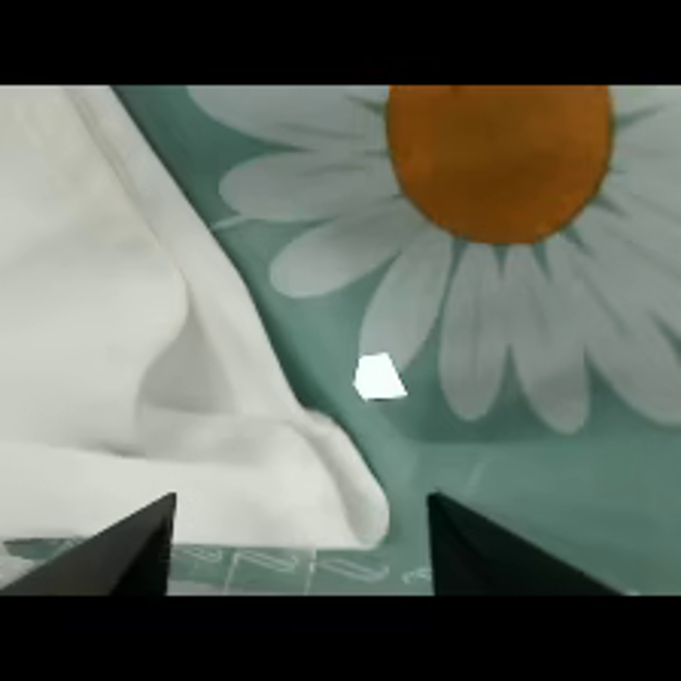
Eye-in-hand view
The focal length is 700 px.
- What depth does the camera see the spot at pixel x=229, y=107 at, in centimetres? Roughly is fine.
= 15
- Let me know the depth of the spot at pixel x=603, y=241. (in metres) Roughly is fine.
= 0.13
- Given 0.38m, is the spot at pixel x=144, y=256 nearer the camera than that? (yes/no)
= yes
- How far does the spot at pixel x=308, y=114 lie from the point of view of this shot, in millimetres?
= 144
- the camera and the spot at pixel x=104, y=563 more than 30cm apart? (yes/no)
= no
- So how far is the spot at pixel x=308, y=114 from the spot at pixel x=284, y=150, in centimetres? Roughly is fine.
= 1
